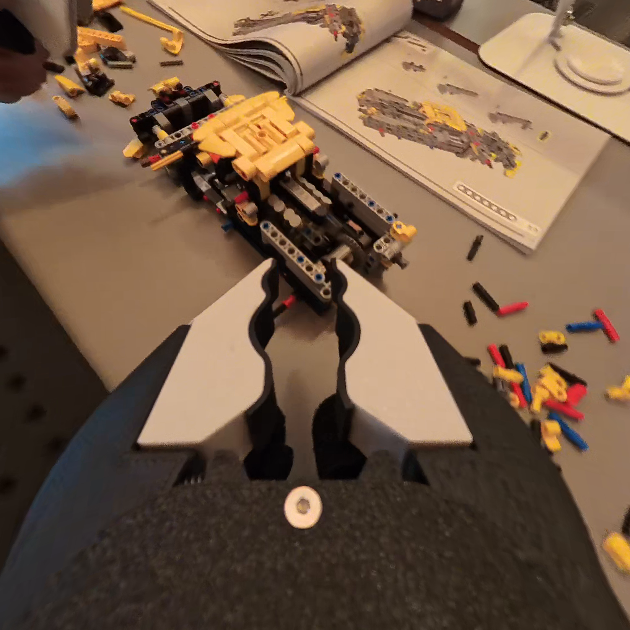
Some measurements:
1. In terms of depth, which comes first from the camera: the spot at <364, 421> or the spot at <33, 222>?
The spot at <364, 421>
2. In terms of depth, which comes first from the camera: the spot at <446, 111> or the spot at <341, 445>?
The spot at <341, 445>
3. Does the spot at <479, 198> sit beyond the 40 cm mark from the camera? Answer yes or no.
No
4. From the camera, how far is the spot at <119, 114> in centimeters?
26.9 cm
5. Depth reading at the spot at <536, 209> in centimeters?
26.4 cm
